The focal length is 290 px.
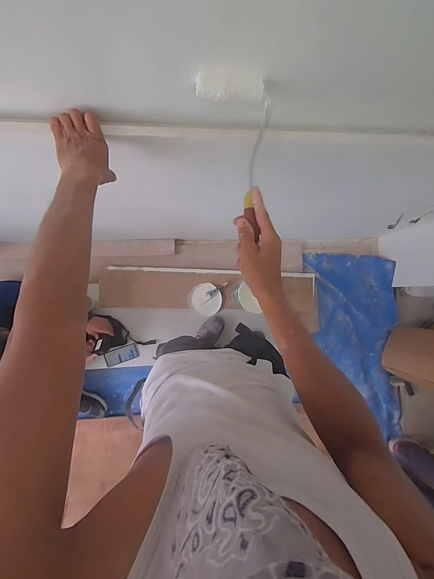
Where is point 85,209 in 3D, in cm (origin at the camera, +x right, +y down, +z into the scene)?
(-18.6, -11.3, 40.3)

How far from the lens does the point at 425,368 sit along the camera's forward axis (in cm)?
158.2

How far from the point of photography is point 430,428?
1.84 m

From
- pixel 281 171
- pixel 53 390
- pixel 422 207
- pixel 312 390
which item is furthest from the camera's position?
pixel 281 171

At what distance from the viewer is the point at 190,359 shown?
1.926 feet

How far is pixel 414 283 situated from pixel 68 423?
1.83 m

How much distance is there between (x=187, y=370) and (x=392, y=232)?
151.4 cm

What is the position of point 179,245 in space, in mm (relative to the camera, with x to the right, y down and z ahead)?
(-193, -224, 1469)

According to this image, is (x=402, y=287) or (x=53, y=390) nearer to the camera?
(x=53, y=390)

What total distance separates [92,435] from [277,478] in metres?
1.37

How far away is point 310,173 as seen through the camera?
1.57 metres

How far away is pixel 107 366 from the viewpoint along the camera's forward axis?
4.467ft

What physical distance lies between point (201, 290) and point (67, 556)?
1.23m

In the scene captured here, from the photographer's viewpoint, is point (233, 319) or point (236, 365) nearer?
point (236, 365)

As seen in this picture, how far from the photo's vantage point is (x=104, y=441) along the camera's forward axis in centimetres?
135.7

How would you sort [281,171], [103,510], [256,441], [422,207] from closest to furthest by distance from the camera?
[103,510] → [256,441] → [422,207] → [281,171]

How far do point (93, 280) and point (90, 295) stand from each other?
72 mm

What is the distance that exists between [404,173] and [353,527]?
1538 millimetres

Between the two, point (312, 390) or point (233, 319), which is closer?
point (312, 390)

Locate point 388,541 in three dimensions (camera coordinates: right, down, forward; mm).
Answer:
(133, 195, 221)

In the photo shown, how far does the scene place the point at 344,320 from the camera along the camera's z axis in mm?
1637

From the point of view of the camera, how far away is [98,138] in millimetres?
497

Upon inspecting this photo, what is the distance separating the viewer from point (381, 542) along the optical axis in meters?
0.22
